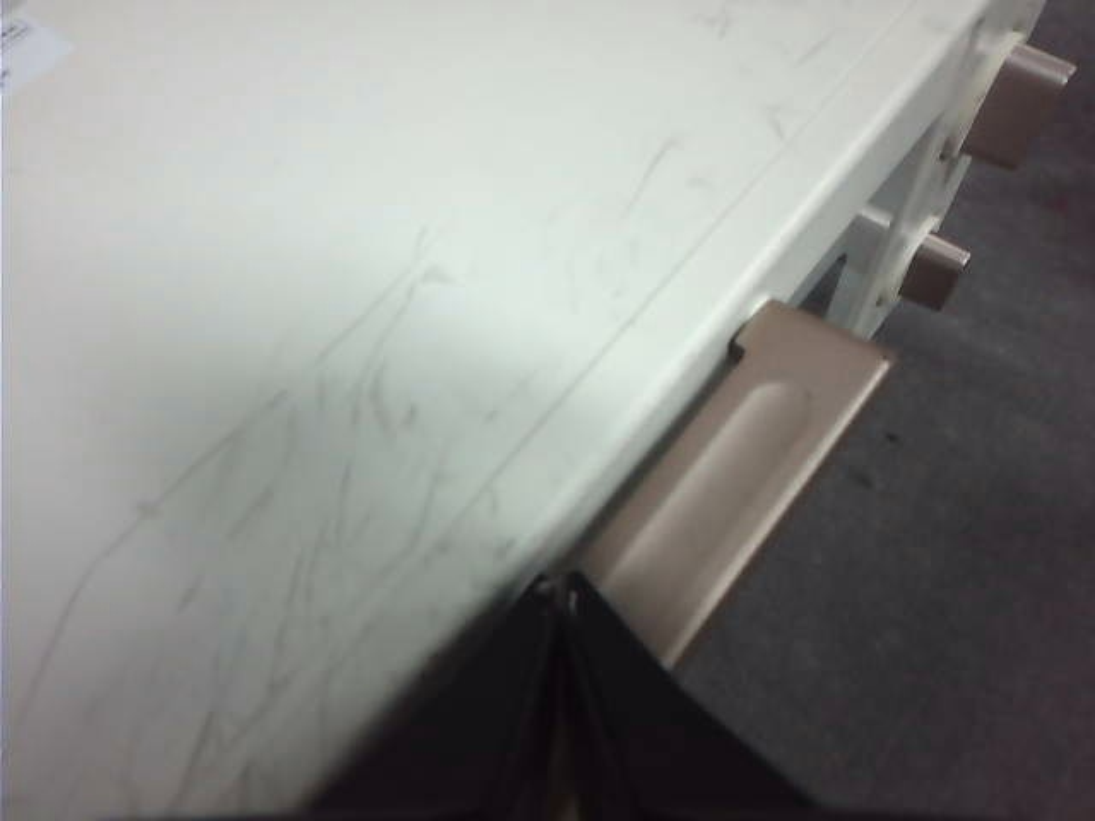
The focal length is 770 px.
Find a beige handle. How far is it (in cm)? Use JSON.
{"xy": [668, 555], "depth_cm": 13.0}
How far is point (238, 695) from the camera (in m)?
0.115
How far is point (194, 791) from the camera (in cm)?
11.0
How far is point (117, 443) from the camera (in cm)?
13.8
